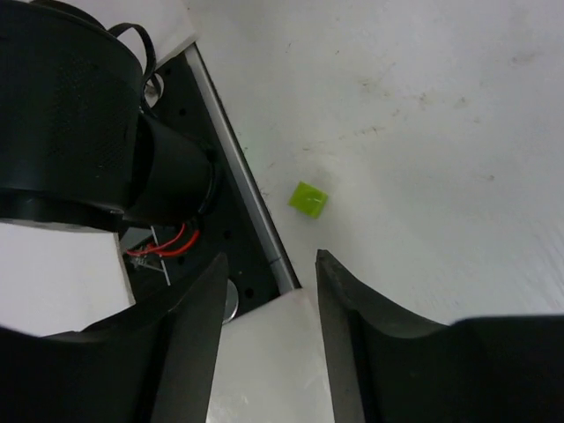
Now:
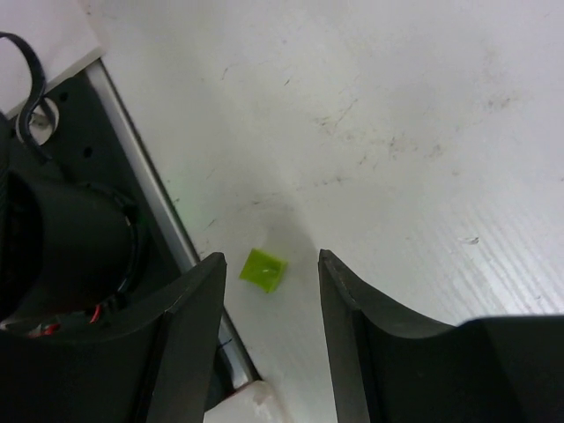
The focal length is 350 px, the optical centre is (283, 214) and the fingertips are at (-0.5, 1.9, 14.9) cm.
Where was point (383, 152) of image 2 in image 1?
[414, 105]
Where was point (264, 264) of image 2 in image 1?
[308, 193]
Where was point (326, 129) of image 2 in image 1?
[367, 89]
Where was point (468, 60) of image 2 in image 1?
[497, 23]
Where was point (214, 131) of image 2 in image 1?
[277, 94]
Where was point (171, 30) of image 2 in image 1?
[248, 17]
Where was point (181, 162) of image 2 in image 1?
[251, 119]
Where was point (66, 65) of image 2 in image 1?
[171, 48]
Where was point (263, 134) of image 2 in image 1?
[315, 95]
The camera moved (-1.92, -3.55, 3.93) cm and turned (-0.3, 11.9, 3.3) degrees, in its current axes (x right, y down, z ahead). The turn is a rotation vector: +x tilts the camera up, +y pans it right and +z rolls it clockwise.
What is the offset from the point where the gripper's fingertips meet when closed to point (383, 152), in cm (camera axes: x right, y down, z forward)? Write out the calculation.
Same point in image 1: (414, 105)
Lens distortion: small
Without the rotation = (414, 105) rotated by (0.3, -11.9, -3.3) degrees = (330, 104)
Parallax in x = 330 - 383 = -53 px
Pixels from centre = 330 - 283 = 47 px
Depth = (focal length × move right - pixels from centre × move ahead) / parallax = (350 × (-1.92) - 47 × 3.93) / (-53) = (-672 - 184.71) / (-53) = -856.71 / (-53) = 16.2 cm
Right of the camera = (x - centre x) × depth / focal length = (383 - 283) × 16.2 / 350 = 4.6 cm
Down from the camera = (y - centre y) × depth / focal length = (152 - 214) × 16.2 / 350 = -2.9 cm
Offset = (right, down, depth) - fingertips = (4.6, -2.9, 16.2) - (-0.5, 1.9, 14.9) = (5.1, -4.8, 1.3) cm
Is that point where the fingertips would close? no
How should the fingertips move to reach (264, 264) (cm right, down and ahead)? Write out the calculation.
Same point in image 1: (308, 193)
Lens distortion: small
Without the rotation = (308, 193) rotated by (0.3, -11.9, -3.3) degrees = (234, 192)
Parallax in y = 192 - 264 = -72 px
Pixels from centre = 192 - 214 = -22 px
Depth = (focal length × move down - pixels from centre × move ahead) / parallax = (350 × (-3.55) - (-22) × 3.93) / (-72) = (-1242.5 - (-86.46)) / (-72) = -1156.04 / (-72) = 16.1 cm
Right of the camera = (x - centre x) × depth / focal length = (264 - 283) × 16.1 / 350 = -0.9 cm
Down from the camera = (y - centre y) × depth / focal length = (264 - 214) × 16.1 / 350 = 2.3 cm
Offset = (right, down, depth) - fingertips = (-0.9, 2.3, 16.1) - (-0.5, 1.9, 14.9) = (-0.4, 0.4, 1.2) cm
Is that point where the fingertips would close? maybe
